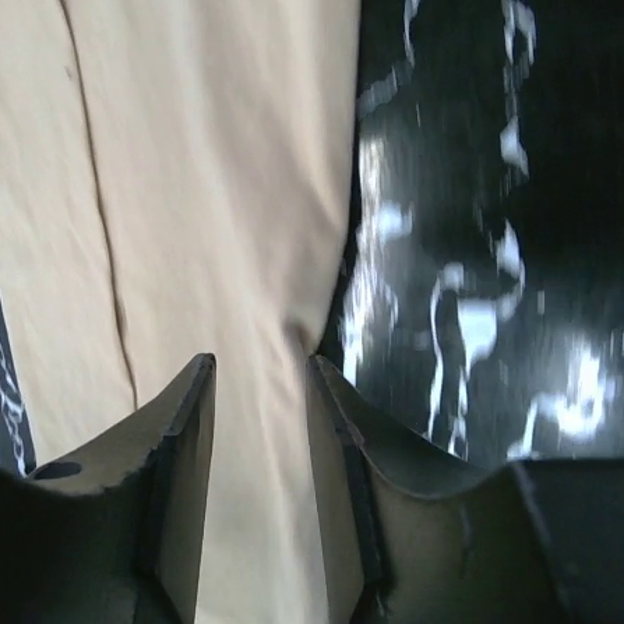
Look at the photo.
(1) How far is the fingertip position from the tan cloth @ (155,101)?
Solution: 13.6 centimeters
